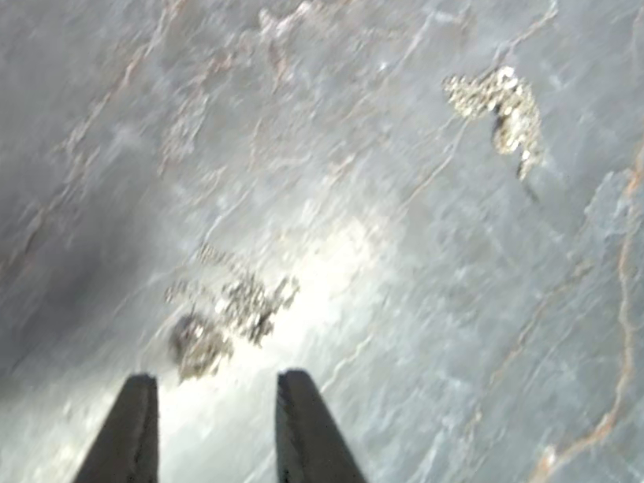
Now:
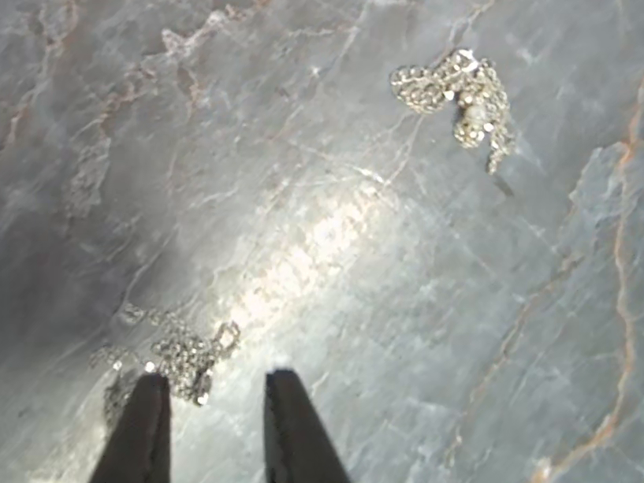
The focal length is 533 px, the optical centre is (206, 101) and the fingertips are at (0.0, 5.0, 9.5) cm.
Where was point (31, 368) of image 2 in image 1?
[118, 291]
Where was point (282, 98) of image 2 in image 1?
[353, 85]
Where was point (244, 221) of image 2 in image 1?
[312, 187]
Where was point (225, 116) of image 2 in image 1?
[304, 93]
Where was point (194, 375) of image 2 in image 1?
[258, 318]
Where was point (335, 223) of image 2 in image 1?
[388, 202]
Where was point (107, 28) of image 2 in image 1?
[215, 2]
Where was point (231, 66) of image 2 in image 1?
[313, 51]
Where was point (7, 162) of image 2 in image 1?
[119, 103]
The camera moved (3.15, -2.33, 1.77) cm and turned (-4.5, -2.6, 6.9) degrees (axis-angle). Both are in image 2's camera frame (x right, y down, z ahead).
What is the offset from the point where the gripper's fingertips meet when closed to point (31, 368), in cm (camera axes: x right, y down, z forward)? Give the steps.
In image 1: (118, 291)
Lens distortion: small
Without the rotation = (118, 291) rotated by (4.5, 2.6, -6.9) degrees = (165, 252)
Disparity in x = 165 - 31 = 134 px
Pixels from centre = 165 - 206 = -41 px
Depth = (focal length * move right - pixels from centre * move ahead) / disparity = (533 * 3.15 - (-41) * 1.77) / 134 = (1678.95 - (-72.57)) / 134 = 1751.52 / 134 = 13.1 cm
Right of the camera: about -4.3 cm
Down from the camera: about 6.2 cm
From the fingertips = (right, down, depth) - fingertips = (-4.3, 6.2, 13.1) - (0.0, 5.0, 9.5) = (-4.3, 1.2, 3.6) cm
Between the fingers? no
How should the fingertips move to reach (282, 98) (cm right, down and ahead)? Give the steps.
In image 1: (353, 85)
Lens distortion: small
Without the rotation = (353, 85) rotated by (4.5, 2.6, -6.9) degrees = (375, 23)
Disparity in x = 375 - 282 = 93 px
Pixels from centre = 375 - 206 = 169 px
Depth = (focal length * move right - pixels from centre * move ahead) / disparity = (533 * 3.15 - 169 * 1.77) / 93 = (1678.95 - 299.13) / 93 = 1379.82 / 93 = 14.8 cm
Right of the camera = (x - centre x) * depth / focal length = (282 - 206) * 14.8 / 533 = 2.1 cm
Down from the camera = (y - centre y) * depth / focal length = (98 - 101) * 14.8 / 533 = -0.1 cm
From the fingertips = (right, down, depth) - fingertips = (2.1, -0.1, 14.8) - (0.0, 5.0, 9.5) = (2.1, -5.1, 5.3) cm
Between the fingers? no
